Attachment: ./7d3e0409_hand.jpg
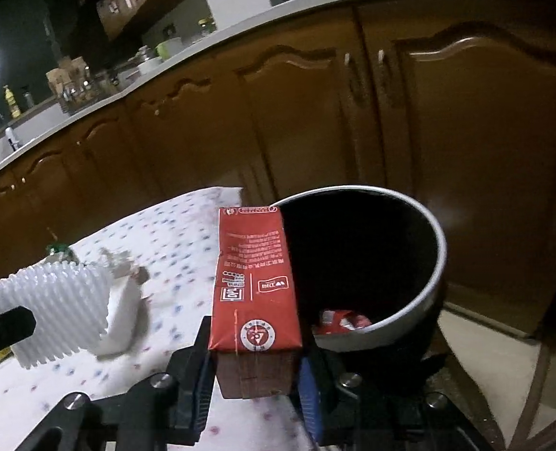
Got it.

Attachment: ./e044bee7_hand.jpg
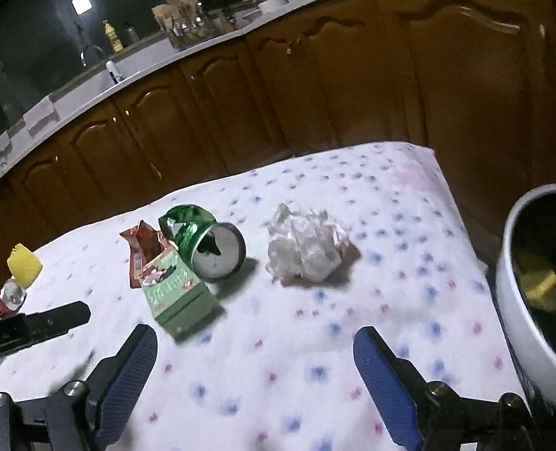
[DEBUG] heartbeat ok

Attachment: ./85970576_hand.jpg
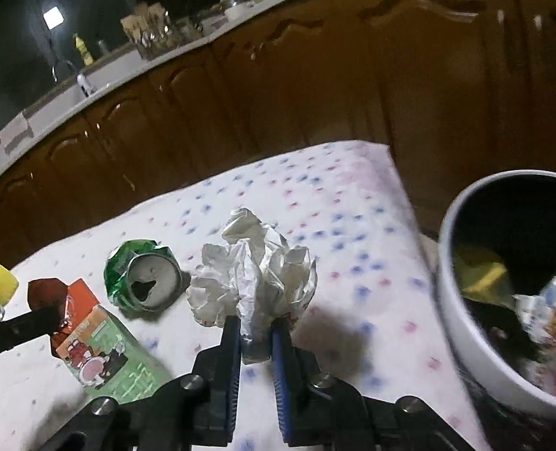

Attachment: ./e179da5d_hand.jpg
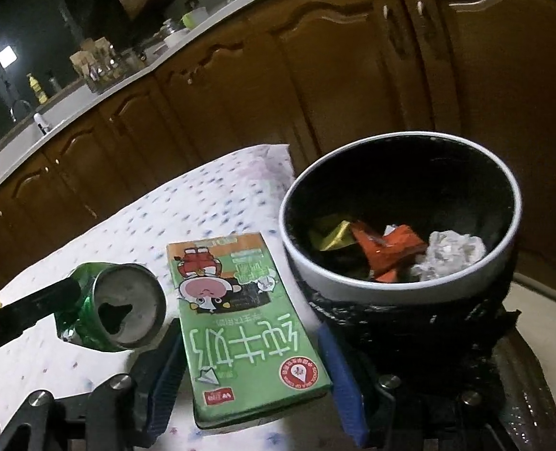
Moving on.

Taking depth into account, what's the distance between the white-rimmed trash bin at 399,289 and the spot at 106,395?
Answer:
It comes to 14.3 cm.
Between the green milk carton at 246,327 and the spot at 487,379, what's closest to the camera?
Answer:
The green milk carton at 246,327 is closest.
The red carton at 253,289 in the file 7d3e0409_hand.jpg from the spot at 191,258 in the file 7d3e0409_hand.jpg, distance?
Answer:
Looks like 23.2 cm.
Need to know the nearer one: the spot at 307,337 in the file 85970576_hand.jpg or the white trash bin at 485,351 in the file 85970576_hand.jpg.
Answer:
The white trash bin at 485,351 in the file 85970576_hand.jpg, by the look of it.
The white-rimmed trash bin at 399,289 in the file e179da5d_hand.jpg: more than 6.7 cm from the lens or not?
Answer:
yes
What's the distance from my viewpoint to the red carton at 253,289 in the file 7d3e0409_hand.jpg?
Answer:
10.8 cm.
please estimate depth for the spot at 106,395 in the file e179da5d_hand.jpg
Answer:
It's about 5.9 cm away.
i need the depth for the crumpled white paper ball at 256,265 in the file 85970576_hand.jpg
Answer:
About 11.5 cm from the camera.
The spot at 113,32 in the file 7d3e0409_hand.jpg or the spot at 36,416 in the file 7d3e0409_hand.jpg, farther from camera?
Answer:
I'd go with the spot at 113,32 in the file 7d3e0409_hand.jpg.
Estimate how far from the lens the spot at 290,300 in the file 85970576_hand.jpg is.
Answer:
It's roughly 11.5 cm from the lens.
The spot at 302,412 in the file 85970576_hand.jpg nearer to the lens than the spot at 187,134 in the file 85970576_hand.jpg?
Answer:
yes
